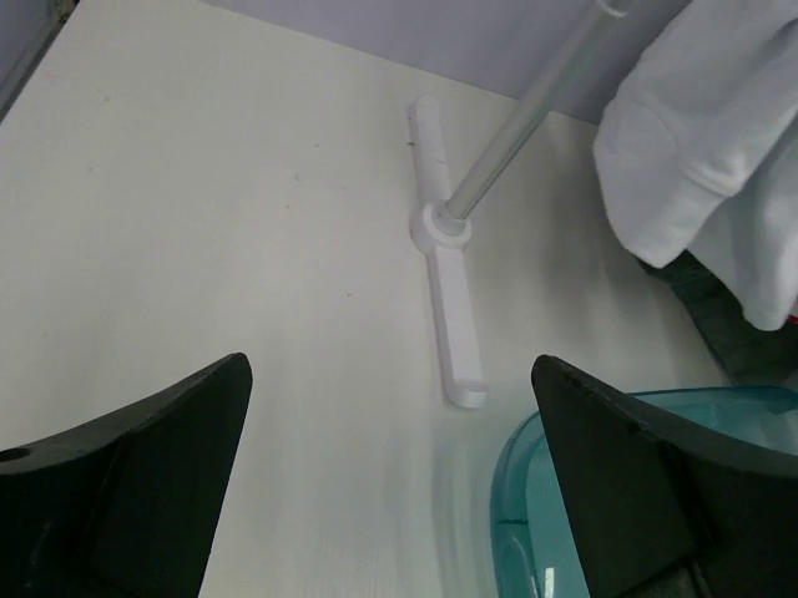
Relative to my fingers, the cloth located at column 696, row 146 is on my right.
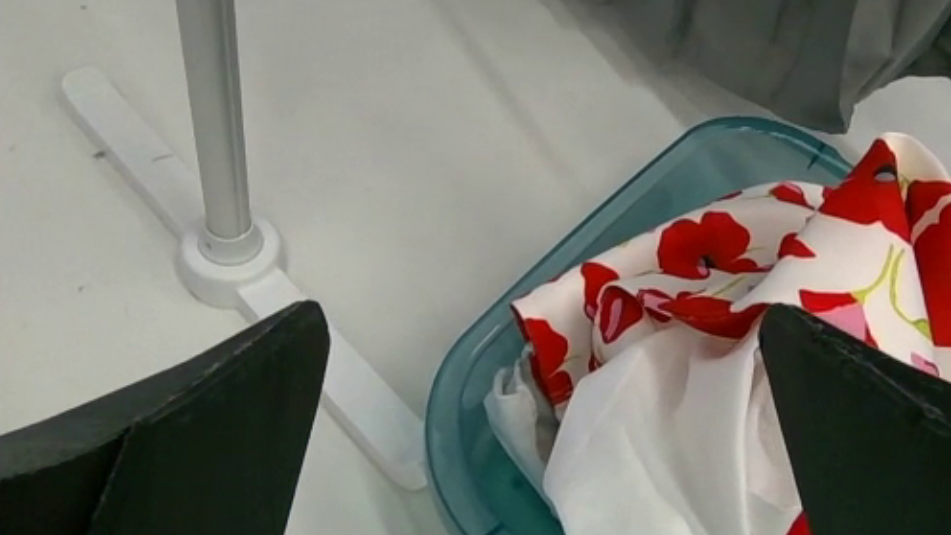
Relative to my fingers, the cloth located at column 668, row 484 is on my right.
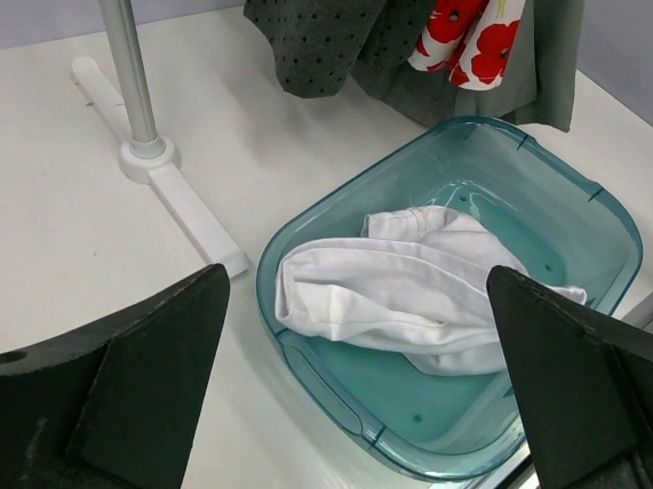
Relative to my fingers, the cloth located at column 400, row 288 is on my right.
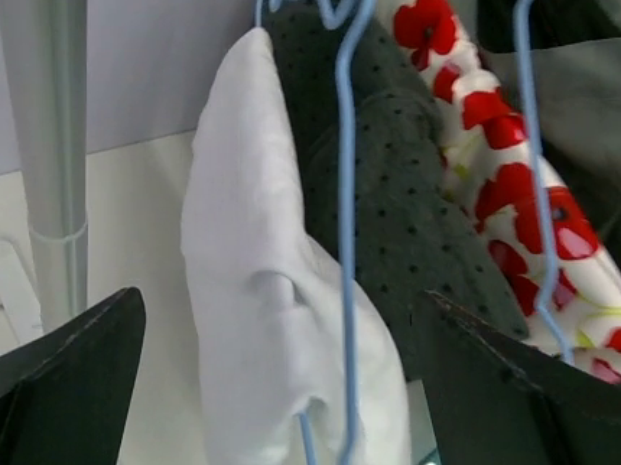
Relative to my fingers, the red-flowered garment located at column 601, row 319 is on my right.
